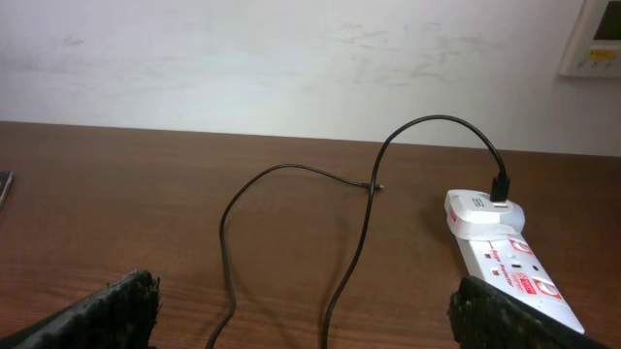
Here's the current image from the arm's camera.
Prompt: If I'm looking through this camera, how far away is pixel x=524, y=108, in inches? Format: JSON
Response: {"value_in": 21.7}

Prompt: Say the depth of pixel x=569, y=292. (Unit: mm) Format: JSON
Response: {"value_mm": 305}

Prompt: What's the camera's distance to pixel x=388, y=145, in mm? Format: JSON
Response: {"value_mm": 602}

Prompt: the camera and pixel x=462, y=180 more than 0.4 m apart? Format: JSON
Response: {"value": true}

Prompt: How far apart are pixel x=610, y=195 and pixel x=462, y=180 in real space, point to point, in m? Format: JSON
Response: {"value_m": 0.207}

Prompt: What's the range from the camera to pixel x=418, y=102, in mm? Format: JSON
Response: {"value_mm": 572}

